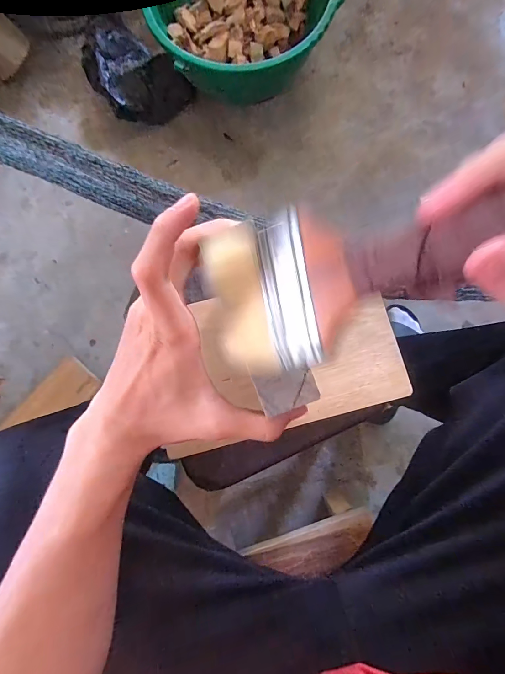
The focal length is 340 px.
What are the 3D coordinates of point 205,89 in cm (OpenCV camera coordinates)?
(-13.5, -70.7, 98.0)

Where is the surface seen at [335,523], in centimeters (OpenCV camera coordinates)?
(14.9, 33.6, 61.7)

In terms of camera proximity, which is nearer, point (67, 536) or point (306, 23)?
point (67, 536)

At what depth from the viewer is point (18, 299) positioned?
86.6 centimetres

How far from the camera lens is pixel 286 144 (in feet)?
3.123

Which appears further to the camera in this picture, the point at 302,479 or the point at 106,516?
the point at 302,479

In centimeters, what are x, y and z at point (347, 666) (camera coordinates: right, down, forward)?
(8.5, 29.6, 30.8)

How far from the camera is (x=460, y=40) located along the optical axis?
3.423 ft

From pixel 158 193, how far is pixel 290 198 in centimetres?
46.4

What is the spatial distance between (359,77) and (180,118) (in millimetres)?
537

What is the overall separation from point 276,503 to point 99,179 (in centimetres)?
73.7

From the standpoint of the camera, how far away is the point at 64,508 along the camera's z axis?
21.7cm

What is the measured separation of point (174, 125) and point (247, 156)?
236 mm

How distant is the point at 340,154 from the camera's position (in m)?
0.989

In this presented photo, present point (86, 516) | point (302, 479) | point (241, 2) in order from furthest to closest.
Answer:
1. point (241, 2)
2. point (302, 479)
3. point (86, 516)

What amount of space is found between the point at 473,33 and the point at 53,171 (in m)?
1.300

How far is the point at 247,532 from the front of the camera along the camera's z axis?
764 millimetres

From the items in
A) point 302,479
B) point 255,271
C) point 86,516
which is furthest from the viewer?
point 302,479

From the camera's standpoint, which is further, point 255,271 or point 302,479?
point 302,479

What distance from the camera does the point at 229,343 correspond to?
19.8cm

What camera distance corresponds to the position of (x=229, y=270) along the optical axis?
19.3 cm

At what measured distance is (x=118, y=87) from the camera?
0.923m

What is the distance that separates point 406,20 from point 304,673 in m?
1.565
